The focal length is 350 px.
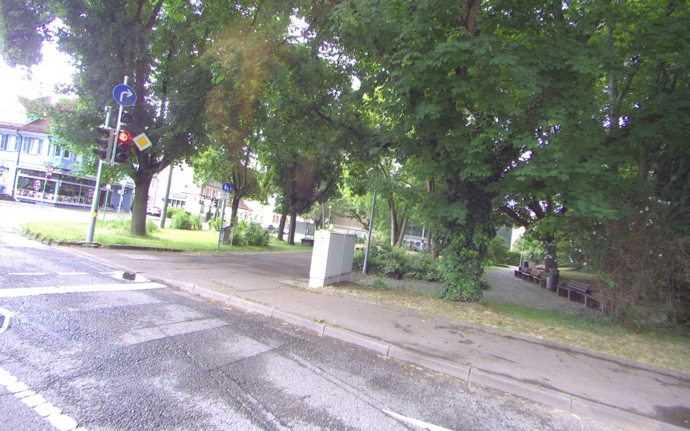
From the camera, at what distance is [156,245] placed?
13279 millimetres

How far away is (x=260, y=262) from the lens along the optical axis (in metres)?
13.5

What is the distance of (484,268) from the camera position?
8240 millimetres

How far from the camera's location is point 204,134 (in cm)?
1426

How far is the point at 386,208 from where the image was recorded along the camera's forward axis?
4057 centimetres

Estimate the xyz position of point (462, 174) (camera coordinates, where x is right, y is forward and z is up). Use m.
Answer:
(2.20, 6.72, 0.93)

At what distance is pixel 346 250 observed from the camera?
9.71 m

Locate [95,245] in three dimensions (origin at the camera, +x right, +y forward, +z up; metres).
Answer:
(-7.45, 10.50, -0.59)

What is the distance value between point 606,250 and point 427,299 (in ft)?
12.9

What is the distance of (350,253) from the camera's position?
33.3ft

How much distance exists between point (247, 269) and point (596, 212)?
8751 mm

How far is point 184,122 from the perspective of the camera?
13.8 m

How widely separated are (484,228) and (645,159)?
323cm

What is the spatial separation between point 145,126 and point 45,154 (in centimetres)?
3228

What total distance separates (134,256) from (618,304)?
487 inches

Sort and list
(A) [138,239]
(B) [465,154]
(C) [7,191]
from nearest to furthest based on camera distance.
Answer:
(B) [465,154]
(A) [138,239]
(C) [7,191]

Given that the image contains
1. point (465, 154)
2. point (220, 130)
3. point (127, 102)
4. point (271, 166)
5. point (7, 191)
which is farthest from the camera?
point (7, 191)

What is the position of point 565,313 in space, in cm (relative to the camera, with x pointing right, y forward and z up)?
(602, 976, -234)

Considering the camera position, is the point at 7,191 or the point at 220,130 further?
the point at 7,191

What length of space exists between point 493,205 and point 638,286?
10.6 ft

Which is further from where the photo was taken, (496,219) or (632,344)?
(496,219)

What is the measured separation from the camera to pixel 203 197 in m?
59.6

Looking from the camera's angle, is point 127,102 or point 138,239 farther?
point 138,239
